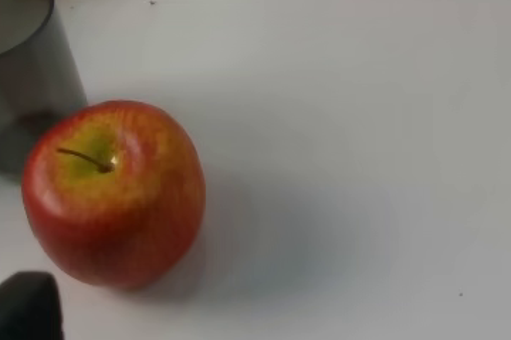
How far away from the viewer does the red apple near (x=112, y=193) sit? No need to be exact. -> 0.36 m
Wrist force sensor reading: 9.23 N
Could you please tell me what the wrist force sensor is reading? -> The wrist force sensor is reading 9.23 N.
0.05 m wide hole, the red apple near (x=112, y=193) pass or not -> no
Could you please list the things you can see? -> An apple, a grey cylindrical object, a dark object at the edge, and a white surface.
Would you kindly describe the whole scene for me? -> A red and yellow apple with a short stem rests on a plain white surface, casting a soft shadow to its right. Behind it, at the upper left, is part of a grey cylindrical object. A dark shape, possibly part of the gripper, shows at the lower left edge, and the right side is mostly empty.
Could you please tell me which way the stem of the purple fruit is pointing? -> The fruit is actually red with some yellow, and its stem points toward the left.
